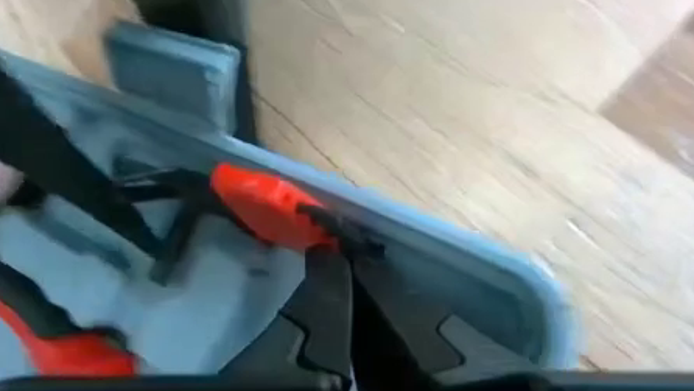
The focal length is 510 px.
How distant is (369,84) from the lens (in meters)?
0.137

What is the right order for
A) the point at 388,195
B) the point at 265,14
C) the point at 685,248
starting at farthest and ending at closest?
the point at 265,14
the point at 388,195
the point at 685,248

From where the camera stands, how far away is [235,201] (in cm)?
11.7

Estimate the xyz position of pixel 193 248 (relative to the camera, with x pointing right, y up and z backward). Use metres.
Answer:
(-0.042, -0.015, -0.136)

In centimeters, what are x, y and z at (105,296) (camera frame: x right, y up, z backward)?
(-7.1, -3.0, -14.2)

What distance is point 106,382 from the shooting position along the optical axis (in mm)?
35

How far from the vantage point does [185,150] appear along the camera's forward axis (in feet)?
0.434

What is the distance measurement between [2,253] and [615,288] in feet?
0.571

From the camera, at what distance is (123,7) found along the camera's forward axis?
17.4cm

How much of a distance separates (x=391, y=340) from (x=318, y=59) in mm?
94

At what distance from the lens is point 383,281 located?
0.288 ft

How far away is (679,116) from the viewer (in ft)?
0.370

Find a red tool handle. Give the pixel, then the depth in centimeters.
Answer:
(268, 206), 11.2 centimeters

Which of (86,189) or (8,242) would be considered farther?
(8,242)

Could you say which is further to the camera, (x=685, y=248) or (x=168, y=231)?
(x=168, y=231)

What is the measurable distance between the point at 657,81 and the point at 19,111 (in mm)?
137

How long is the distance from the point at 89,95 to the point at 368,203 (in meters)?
0.090

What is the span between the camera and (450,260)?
0.109 m
